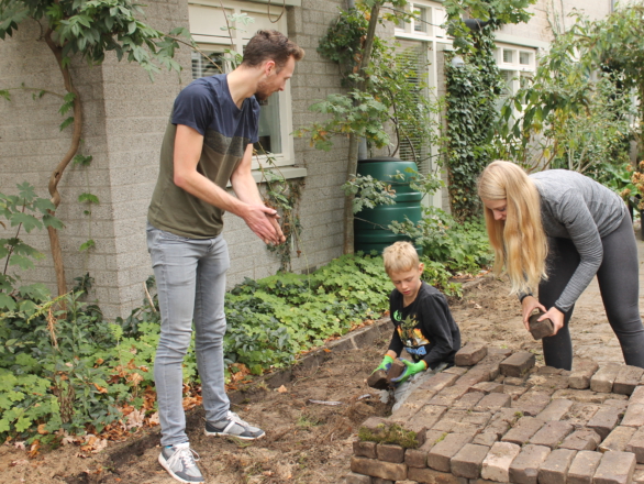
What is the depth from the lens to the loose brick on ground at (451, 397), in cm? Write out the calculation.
Edges: (427, 404), (469, 387)
Physical span across the view ~ 20.9 cm
Span in the image = sqrt((469 - 427)**2 + (404 - 387)**2) = 45 px
Focal length ~ 690 px
Distance from the camera = focal length * physical span / span in the image = 690 * 20.9 / 45 = 320.5 cm
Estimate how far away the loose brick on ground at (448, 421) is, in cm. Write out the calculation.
Edges: (430, 429), (467, 410)
Physical span across the view ~ 17.1 cm
Span in the image = sqrt((467 - 430)**2 + (429 - 410)**2) = 42 px
Distance from the camera = focal length * physical span / span in the image = 690 * 17.1 / 42 = 280.9 cm
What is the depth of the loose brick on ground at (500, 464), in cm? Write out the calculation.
Edges: (507, 442), (493, 481)
Physical span across the view ~ 14.9 cm
Span in the image = sqrt((507 - 493)**2 + (481 - 442)**2) = 41 px
Distance from the camera = focal length * physical span / span in the image = 690 * 14.9 / 41 = 250.8 cm
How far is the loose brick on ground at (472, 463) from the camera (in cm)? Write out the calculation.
Edges: (452, 473), (489, 447)
Physical span across the view ~ 16.4 cm
Span in the image = sqrt((489 - 452)**2 + (473 - 447)**2) = 45 px
Distance from the camera = focal length * physical span / span in the image = 690 * 16.4 / 45 = 251.5 cm
